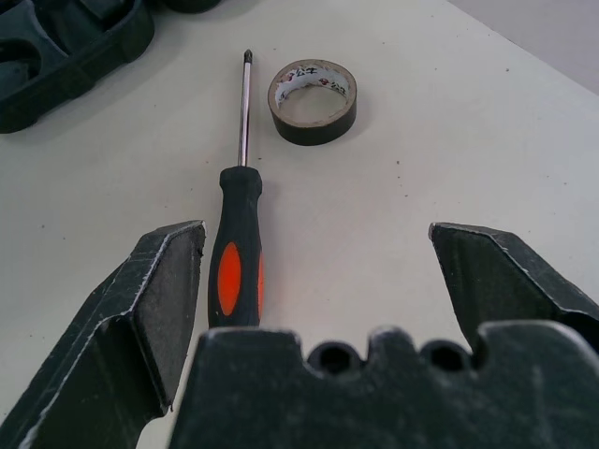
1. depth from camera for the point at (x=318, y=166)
211 millimetres
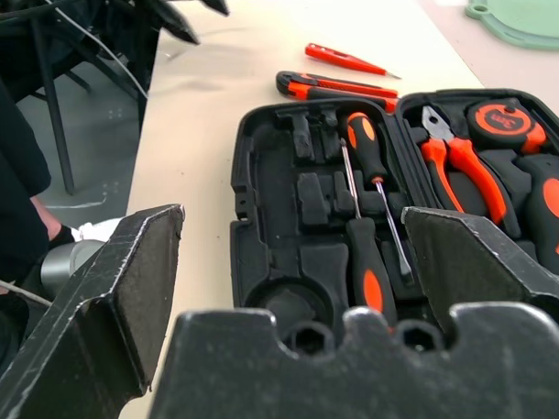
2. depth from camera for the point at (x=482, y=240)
69 millimetres
